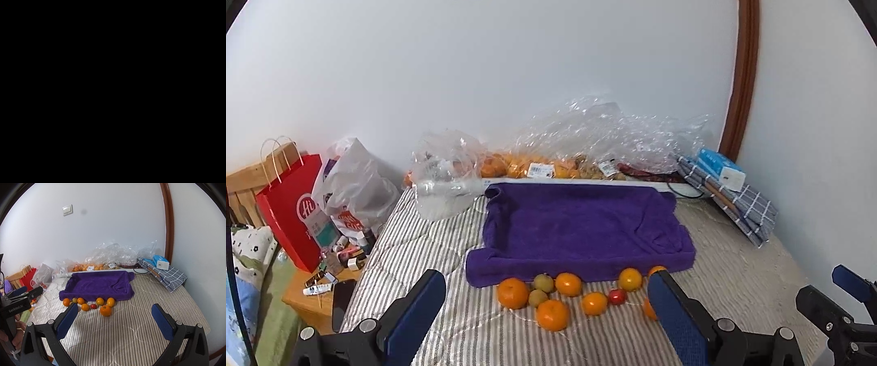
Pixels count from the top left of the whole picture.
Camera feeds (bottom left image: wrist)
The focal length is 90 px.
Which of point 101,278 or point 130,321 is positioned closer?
point 130,321

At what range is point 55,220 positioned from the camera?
1.564ft

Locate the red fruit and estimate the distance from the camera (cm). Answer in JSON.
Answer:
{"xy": [93, 306], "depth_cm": 33.9}

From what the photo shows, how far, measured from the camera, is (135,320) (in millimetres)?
287

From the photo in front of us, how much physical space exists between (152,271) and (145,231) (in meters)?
0.345

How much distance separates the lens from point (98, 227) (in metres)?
0.559

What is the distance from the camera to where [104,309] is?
12.03 inches

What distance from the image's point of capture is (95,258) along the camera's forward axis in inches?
25.70

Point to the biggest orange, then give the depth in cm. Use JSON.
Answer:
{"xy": [106, 310], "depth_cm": 30.3}

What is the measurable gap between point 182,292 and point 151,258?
1.197ft

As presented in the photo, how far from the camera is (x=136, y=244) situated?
634mm

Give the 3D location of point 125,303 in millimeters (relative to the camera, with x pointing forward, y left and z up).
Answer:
(365, -46, -106)

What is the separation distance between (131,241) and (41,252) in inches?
33.60

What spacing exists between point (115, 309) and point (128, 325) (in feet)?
0.287

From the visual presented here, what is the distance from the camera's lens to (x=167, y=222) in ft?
1.667

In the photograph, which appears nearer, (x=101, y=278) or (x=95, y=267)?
(x=101, y=278)

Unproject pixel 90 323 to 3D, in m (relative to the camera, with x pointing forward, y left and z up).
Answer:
(0.285, 0.090, -0.169)

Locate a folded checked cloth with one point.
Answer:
(168,274)

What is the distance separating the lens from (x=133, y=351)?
0.189 m
